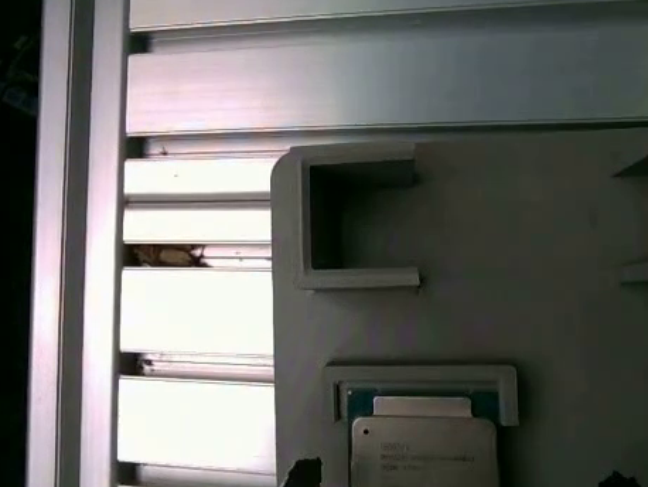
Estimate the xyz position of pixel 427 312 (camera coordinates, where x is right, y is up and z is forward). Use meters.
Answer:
(0.031, -0.021, 0.168)

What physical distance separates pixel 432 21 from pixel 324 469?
0.481 feet

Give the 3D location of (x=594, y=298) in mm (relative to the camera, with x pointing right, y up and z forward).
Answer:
(76, -15, 159)

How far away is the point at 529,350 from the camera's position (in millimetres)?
161

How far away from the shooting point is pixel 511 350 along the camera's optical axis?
6.36 inches

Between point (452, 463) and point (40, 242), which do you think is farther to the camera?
point (40, 242)

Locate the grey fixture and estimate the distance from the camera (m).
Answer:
[586,341], 0.158 m

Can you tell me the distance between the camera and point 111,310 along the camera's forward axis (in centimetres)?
19.1

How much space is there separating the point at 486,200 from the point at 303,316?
65 millimetres

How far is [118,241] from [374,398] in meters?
0.103

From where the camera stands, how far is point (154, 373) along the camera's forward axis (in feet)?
0.637

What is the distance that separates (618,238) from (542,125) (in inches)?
1.79

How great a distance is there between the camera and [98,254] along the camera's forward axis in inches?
7.67

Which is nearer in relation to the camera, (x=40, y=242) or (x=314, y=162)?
(x=314, y=162)

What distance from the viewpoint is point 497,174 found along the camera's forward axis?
16.9 cm

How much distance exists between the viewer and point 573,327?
159 millimetres

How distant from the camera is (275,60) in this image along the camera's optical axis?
195mm
